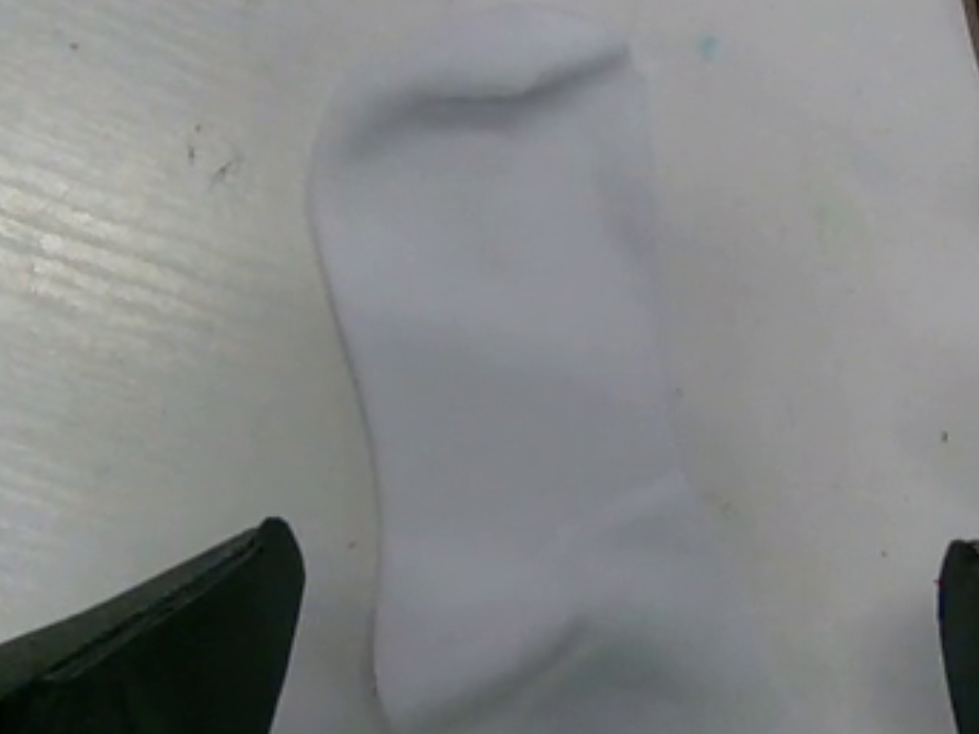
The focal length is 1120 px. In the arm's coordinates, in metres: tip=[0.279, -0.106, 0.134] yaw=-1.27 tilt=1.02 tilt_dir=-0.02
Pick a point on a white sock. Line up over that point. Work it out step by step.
White sock: at (560, 626)
Going straight down, the gripper lands at: (391, 528)
Gap right in the image: about 0.042 m
Gap up in the image: about -0.023 m
Image right, in the arm's axes = (cos(yaw), sin(yaw)) = (cos(-1.27), sin(-1.27)) = (0.296, -0.955)
Image up, in the arm's axes = (-sin(yaw), cos(yaw)) = (0.955, 0.296)
Move = gap right * image right + gap up * image up = 0.042 * (0.296, -0.955) + (-0.023) * (0.955, 0.296) = (-0.010, -0.047) m
Target = tip + move = (0.279, -0.106) + (-0.010, -0.047) = (0.269, -0.153) m
Length of the move = sqrt((-0.010)^2 + (-0.047)^2) = 0.048 m
Lined up before the move (within 0.02 m)? 0.048 >= 0.02, so no
